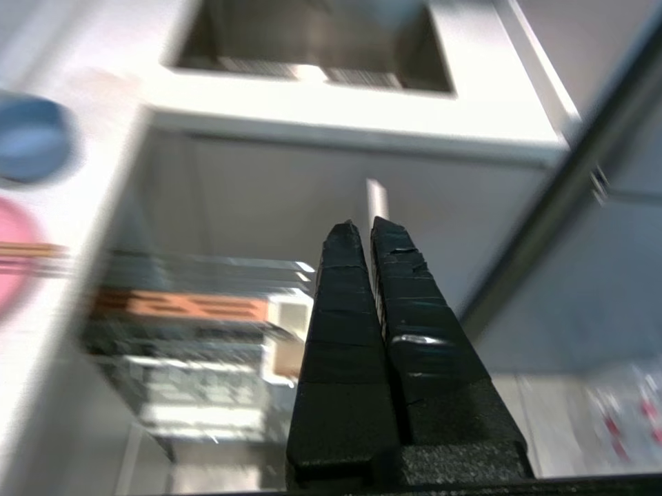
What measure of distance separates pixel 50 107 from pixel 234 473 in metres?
0.91

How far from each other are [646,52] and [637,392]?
3.120ft

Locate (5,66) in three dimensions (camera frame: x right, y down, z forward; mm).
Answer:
(-427, -239, 593)

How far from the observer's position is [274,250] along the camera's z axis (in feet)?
3.18

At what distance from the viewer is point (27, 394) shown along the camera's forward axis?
423 millimetres

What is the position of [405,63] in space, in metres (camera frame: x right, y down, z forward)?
(0.186, -0.462, 1.125)

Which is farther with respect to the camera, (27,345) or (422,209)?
(422,209)

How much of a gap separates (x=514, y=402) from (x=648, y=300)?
1.625 ft

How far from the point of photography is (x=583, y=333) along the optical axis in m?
1.07

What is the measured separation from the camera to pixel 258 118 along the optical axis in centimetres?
72.1

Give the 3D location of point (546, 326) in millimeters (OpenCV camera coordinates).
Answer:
(511, 187, 1053)

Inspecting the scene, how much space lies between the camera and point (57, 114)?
62.4cm

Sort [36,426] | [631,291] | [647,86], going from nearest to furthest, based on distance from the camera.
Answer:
[36,426], [647,86], [631,291]

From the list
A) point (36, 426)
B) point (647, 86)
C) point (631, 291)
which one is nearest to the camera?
point (36, 426)

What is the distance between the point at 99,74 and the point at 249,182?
0.29 metres

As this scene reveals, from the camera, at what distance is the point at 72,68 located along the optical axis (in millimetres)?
702

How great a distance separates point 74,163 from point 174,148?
189mm

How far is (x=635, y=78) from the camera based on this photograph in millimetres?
652

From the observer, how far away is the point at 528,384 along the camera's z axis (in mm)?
1312

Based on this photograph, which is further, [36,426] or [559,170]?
[559,170]

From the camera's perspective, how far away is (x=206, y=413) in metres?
1.04

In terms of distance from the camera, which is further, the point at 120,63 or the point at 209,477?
the point at 209,477
